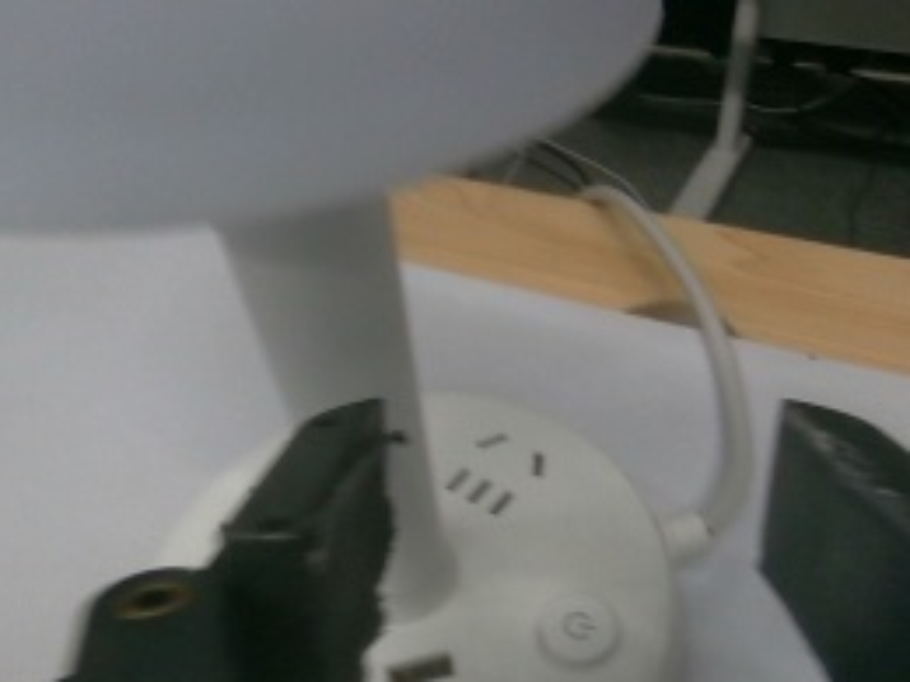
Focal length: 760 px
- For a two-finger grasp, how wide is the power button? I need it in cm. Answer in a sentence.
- In reality, the power button is 1.6 cm wide.
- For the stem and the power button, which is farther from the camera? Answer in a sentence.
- When the stem and the power button are compared by camera distance, the farther is the power button.
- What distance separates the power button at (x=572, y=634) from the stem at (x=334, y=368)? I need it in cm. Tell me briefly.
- Straight-line distance, the power button to the stem: 7.6 cm.
